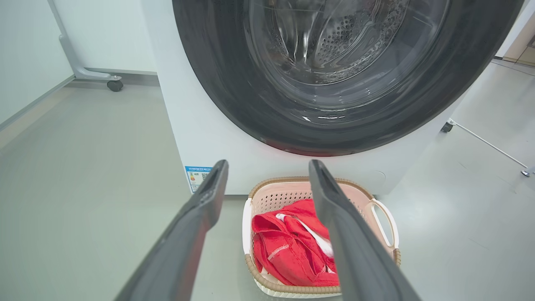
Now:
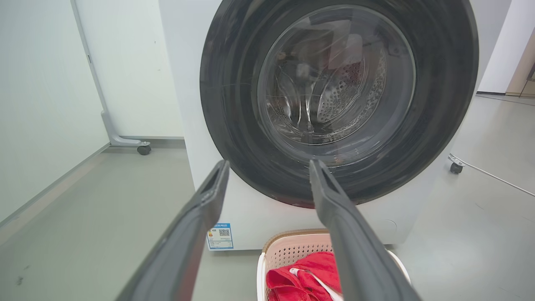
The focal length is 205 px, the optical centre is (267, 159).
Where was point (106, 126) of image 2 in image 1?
[67, 55]
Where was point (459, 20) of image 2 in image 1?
out of view
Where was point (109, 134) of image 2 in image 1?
[72, 65]
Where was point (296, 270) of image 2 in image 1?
[283, 215]
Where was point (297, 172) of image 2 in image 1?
[291, 112]
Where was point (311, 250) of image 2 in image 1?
[298, 197]
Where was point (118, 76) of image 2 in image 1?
out of view
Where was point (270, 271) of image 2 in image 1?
[256, 216]
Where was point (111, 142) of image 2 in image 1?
[75, 74]
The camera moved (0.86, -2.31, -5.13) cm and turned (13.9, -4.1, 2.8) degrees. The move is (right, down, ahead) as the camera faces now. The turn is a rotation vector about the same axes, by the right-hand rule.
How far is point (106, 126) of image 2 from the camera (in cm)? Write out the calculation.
In image 1: (67, 55)
Lens distortion: too large to triangulate
Estimated depth ≈ 109.9 cm
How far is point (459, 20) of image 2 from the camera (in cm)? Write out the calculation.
In image 1: out of view, so can't triangulate
Estimated depth ≈ 29.1 cm
